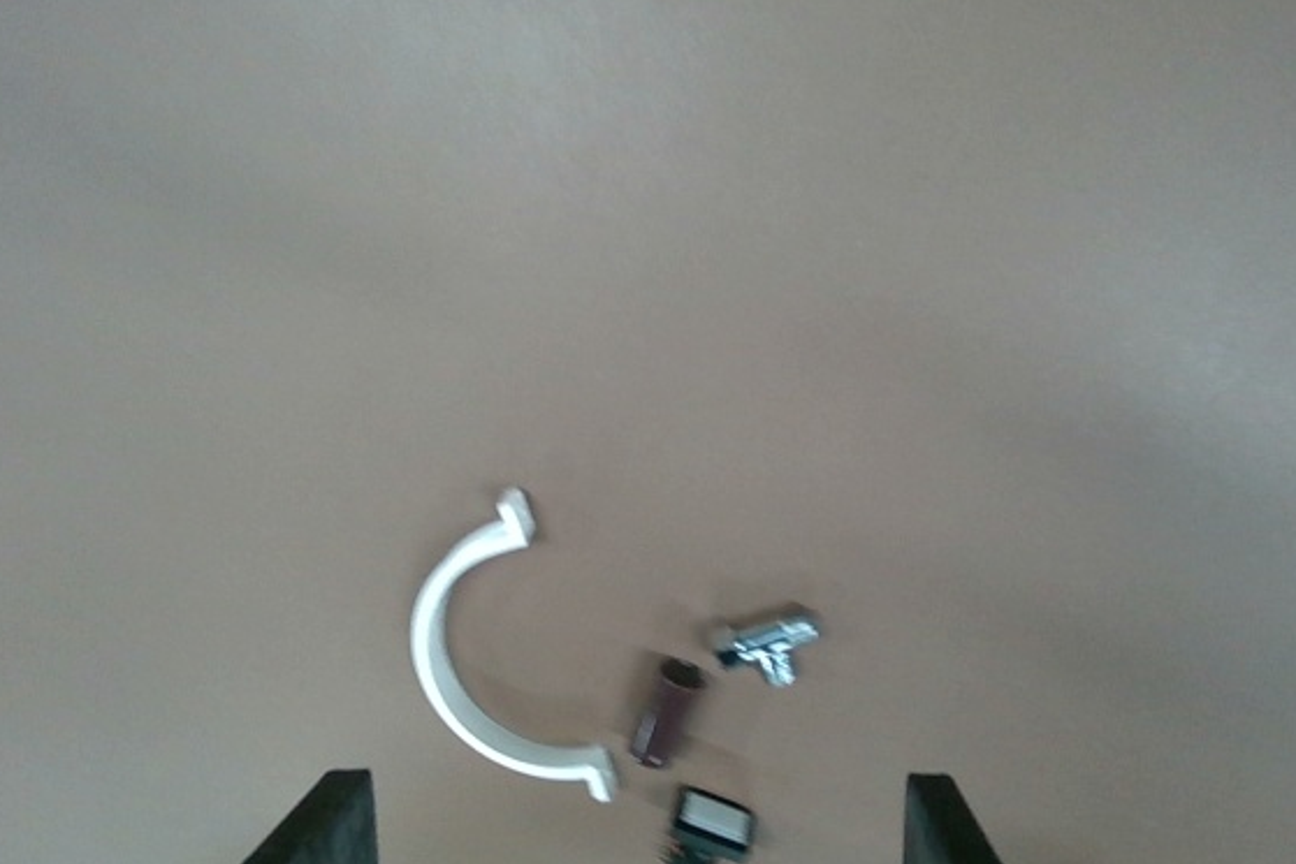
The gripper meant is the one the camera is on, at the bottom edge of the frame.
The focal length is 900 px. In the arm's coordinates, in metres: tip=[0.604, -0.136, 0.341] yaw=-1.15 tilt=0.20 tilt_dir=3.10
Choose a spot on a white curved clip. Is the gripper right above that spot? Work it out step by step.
White curved clip: at (552, 763)
Going straight down, the gripper lands at: (733, 429)
Gap right in the picture ≈ -0.115 m
Gap up in the picture ≈ -0.210 m
Picture right, in the arm's axes = (cos(yaw), sin(yaw)) = (cos(-1.15), sin(-1.15)) = (0.408, -0.913)
Picture up, in the arm's axes = (-sin(yaw), cos(yaw)) = (0.913, 0.408)
Move = gap right * picture right + gap up * picture up = -0.115 * (0.408, -0.913) + (-0.210) * (0.913, 0.408) = (-0.239, 0.019) m
Goal = tip + move = (0.604, -0.136) + (-0.239, 0.019) = (0.365, -0.117) m
Distance to move = sqrt((-0.239)^2 + 0.019^2) = 0.240 m
Lined up (within 0.02 m)? 0.240 >= 0.02, so no
